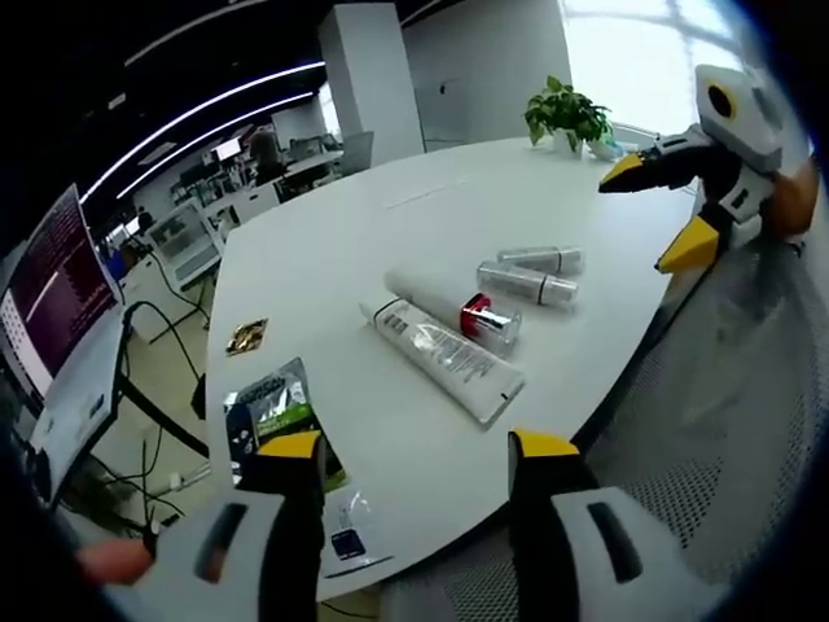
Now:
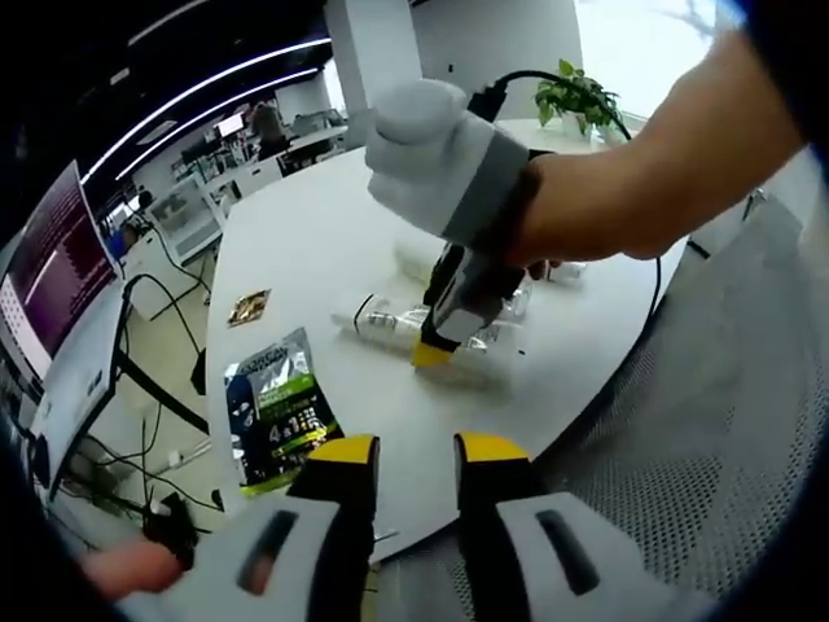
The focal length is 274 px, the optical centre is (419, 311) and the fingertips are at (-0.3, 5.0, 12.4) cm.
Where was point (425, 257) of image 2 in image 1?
[420, 285]
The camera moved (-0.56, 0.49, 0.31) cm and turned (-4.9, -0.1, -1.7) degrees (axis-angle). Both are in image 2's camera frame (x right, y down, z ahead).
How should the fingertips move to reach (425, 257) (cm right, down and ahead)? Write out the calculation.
Same point in image 1: (420, 285)
Lens distortion: small
Without the rotation = (420, 285) rotated by (4.9, 0.1, 1.7) degrees = (422, 261)
Disparity in y = 261 - 257 = 4 px, too small to triangulate
Estimated depth ≈ 29.6 cm
Right of the camera = (x - centre x) * depth / focal length = (425 - 419) * 29.6 / 274 = 0.6 cm
Down from the camera = (y - centre y) * depth / focal length = (257 - 311) * 29.6 / 274 = -5.8 cm
Offset = (right, down, depth) - fingertips = (0.6, -5.8, 29.6) - (-0.3, 5.0, 12.4) = (0.9, -10.8, 17.2) cm
If I closed now, would that point be between the fingertips? no
